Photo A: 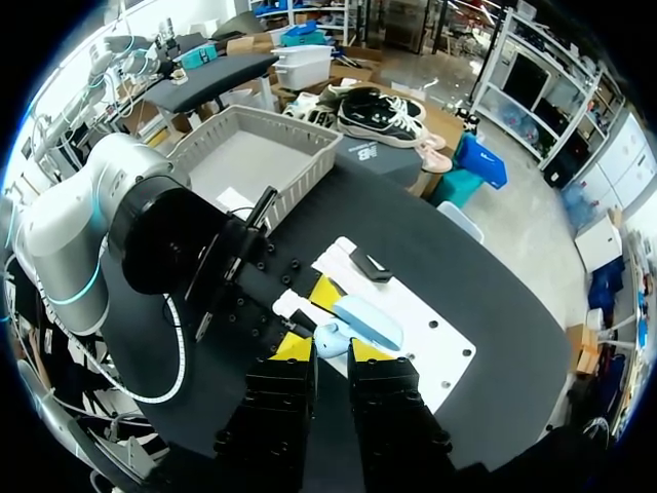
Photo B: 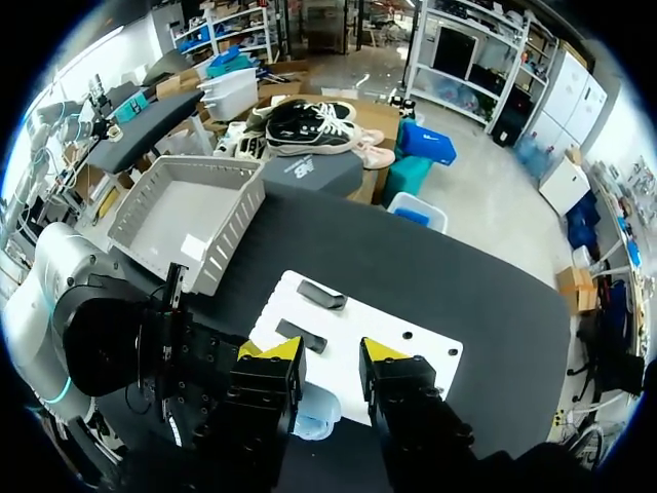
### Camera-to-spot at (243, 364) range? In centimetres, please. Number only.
8.0

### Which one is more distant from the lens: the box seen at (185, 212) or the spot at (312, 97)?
spot at (312, 97)

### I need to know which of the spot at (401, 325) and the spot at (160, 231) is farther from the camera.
spot at (160, 231)

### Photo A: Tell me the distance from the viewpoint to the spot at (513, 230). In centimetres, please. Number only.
126.7

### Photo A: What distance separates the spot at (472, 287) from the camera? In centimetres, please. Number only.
32.4

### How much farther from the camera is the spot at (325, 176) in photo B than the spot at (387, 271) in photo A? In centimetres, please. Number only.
29.8

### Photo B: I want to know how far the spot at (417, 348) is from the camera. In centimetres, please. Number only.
27.1

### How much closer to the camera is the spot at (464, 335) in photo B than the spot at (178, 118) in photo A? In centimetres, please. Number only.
102.3

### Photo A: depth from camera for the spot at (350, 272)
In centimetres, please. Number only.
32.6

